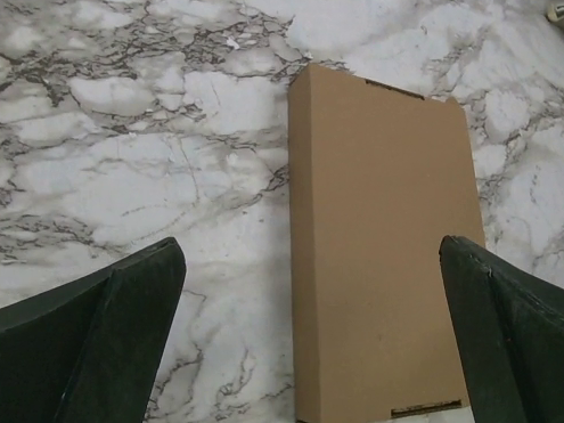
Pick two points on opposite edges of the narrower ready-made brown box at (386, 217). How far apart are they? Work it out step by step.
Physical size ~ 19.6 cm
Edge pixels: (383, 86), (391, 418)
Apparent size = sqrt((391 - 383)**2 + (418 - 86)**2) = 332 px
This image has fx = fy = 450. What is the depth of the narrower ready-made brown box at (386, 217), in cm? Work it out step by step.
Depth = focal length * physical size / apparent size = 450 * 19.6 / 332 = 26.6 cm
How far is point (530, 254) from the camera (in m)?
0.37
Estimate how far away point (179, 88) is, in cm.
25.7
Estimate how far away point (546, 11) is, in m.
0.52
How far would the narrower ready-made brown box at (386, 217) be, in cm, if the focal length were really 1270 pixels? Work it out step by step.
Depth = focal length * physical size / apparent size = 1270 * 19.6 / 332 = 75.0 cm
